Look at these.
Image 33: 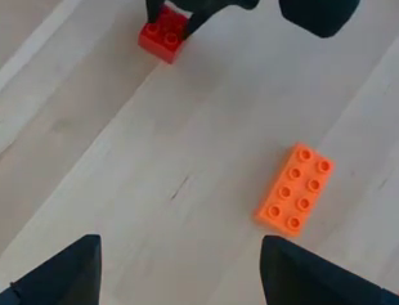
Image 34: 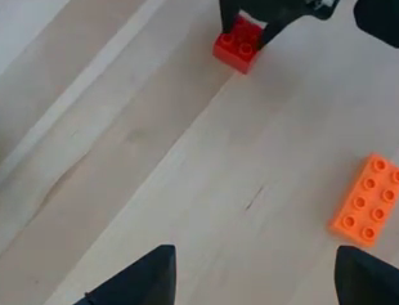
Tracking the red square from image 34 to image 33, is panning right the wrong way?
yes
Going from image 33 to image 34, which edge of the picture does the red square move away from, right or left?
left
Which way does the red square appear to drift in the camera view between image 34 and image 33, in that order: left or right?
left
